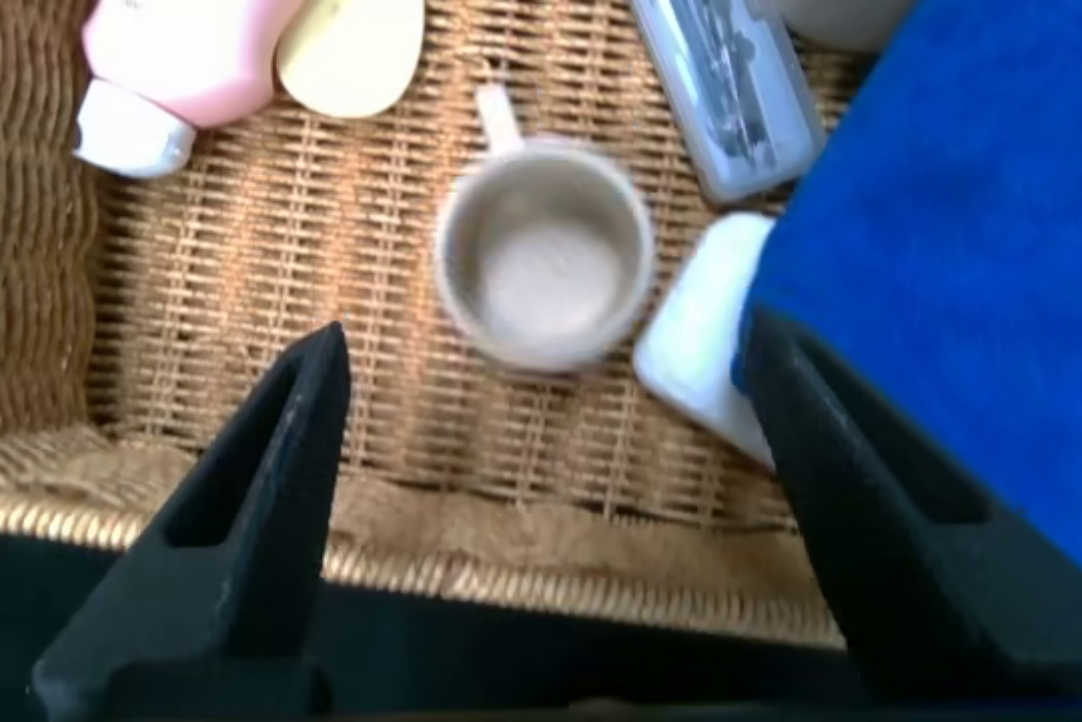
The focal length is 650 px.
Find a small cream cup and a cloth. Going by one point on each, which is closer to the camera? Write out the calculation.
Small cream cup: pixel (542, 243), depth ≈ 20.0 cm
Cloth: pixel (952, 259), depth ≈ 14.0 cm
Compare the depths: 14.0 < 20.0
Closer to the camera: cloth
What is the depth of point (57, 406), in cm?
18.5
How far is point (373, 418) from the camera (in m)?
0.20
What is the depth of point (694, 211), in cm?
20.2
